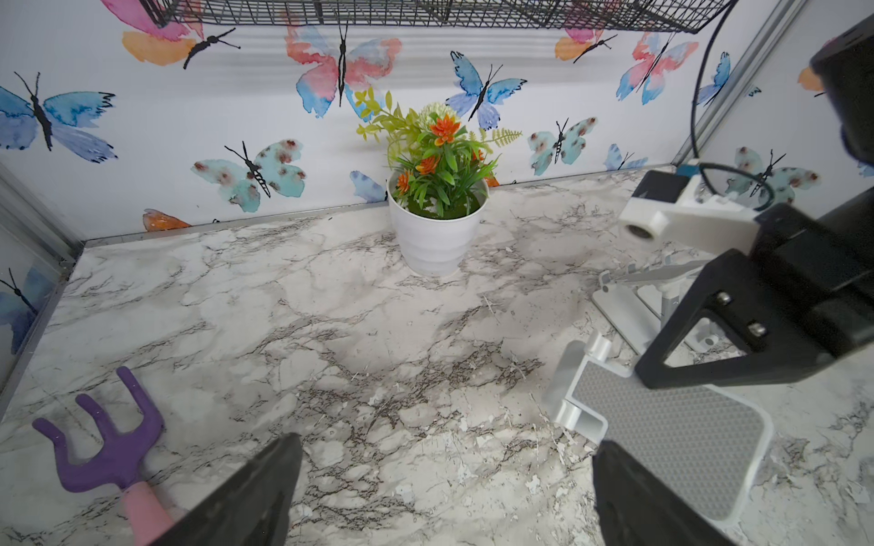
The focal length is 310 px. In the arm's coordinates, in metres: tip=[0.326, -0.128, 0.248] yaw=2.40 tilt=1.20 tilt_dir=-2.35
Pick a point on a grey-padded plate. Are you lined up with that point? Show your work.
Grey-padded plate: pixel (693, 433)
Spot straight below the gripper: (414, 529)
Gap right in the picture ~ 0.143 m
Gap up in the picture ~ 0.026 m
Picture right, in the arm's axes = (cos(yaw), sin(yaw)) = (cos(2.40), sin(2.40)) = (-0.737, 0.675)
Picture up, in the arm's axes = (-sin(yaw), cos(yaw)) = (-0.675, -0.737)
Move = gap right * picture right + gap up * picture up = 0.143 * (-0.737, 0.675) + 0.026 * (-0.675, -0.737) = (-0.123, 0.077) m
New position = tip + move = (0.326, -0.128) + (-0.123, 0.077) = (0.203, -0.051) m
Length of the move = sqrt((-0.123)**2 + 0.077**2) = 0.145 m
Lined up (within 0.02 m)? 0.145 >= 0.02, so no
